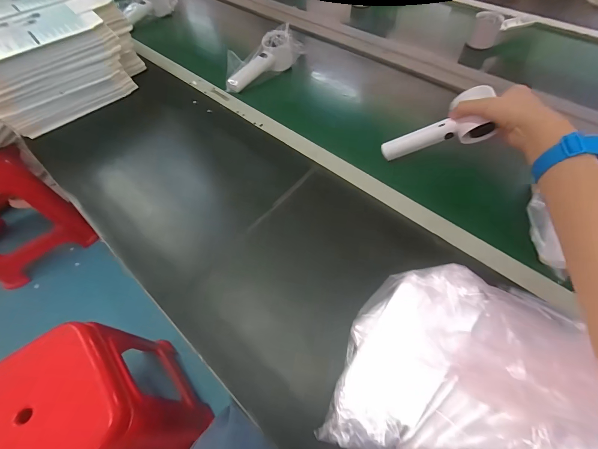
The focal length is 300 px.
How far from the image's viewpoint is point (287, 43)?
599 millimetres

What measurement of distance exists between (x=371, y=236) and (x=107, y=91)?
0.571m

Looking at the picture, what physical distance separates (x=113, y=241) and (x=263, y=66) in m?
0.432

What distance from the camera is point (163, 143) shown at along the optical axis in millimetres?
554

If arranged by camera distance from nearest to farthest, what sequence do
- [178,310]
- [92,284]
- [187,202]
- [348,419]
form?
1. [348,419]
2. [178,310]
3. [187,202]
4. [92,284]

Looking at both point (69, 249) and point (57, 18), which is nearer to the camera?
point (57, 18)

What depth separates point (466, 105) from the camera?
1.241 ft

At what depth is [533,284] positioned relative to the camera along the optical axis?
0.339 metres

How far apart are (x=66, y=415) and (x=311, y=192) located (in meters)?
0.640

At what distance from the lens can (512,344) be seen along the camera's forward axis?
29.8 centimetres

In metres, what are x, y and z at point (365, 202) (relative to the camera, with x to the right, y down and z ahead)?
(0.099, -0.033, 0.437)

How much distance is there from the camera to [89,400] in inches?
23.62

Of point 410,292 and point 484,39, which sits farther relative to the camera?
point 484,39

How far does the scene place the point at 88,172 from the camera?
1.591ft

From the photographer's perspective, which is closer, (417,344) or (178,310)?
(417,344)

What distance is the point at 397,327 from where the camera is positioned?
31.4 centimetres

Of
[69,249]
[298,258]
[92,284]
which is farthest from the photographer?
[92,284]

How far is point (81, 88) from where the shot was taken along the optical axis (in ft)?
1.784

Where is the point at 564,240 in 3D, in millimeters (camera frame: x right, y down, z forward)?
(237, 15, 263)

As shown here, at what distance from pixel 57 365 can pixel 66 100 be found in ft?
1.672

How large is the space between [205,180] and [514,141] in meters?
0.449

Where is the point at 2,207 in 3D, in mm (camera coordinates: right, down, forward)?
(-1149, -65, 1148)

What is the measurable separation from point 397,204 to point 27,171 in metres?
1.239
